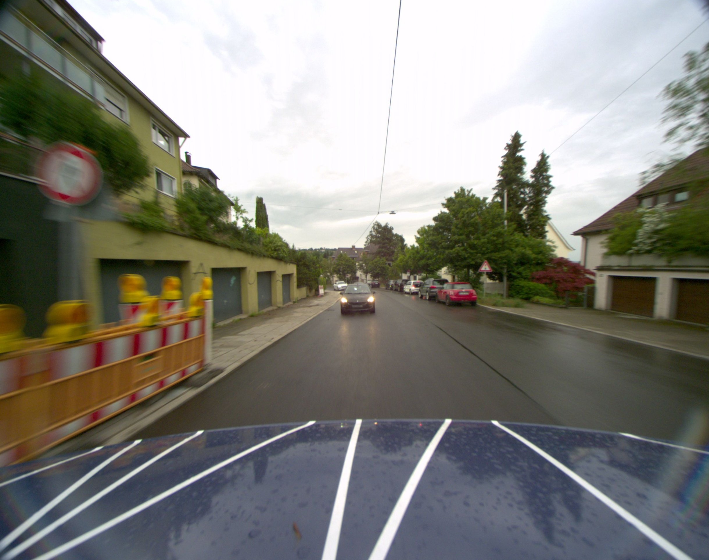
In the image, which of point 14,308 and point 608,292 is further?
point 608,292

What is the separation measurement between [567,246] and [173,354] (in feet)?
126

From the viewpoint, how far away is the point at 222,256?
9.94 m

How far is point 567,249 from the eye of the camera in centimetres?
3036

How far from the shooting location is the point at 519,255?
19481 millimetres

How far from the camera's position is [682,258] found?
420 inches

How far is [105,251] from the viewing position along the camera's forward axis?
5542 millimetres

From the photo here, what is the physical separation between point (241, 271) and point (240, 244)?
4.01 feet

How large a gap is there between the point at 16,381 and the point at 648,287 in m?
19.4

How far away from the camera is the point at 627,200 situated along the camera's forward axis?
2107cm

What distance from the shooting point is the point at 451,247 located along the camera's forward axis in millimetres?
19744

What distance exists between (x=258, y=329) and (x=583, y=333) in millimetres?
10566

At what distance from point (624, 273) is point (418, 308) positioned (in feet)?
33.8

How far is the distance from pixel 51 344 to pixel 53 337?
0.59 m

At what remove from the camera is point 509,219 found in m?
21.9

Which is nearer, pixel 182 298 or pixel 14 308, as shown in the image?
pixel 14 308

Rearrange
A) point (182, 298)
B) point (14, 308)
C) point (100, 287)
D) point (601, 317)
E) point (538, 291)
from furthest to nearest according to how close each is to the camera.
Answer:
point (538, 291) → point (601, 317) → point (182, 298) → point (100, 287) → point (14, 308)

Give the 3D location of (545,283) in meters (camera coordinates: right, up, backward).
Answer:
(14.77, -0.33, -20.22)

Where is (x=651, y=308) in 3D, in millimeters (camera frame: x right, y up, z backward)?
(13849, -1332, -12025)

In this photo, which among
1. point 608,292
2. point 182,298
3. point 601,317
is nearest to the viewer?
point 182,298

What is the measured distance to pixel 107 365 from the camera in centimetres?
277

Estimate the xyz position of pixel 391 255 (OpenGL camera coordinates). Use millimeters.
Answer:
(8879, 5657, -62875)
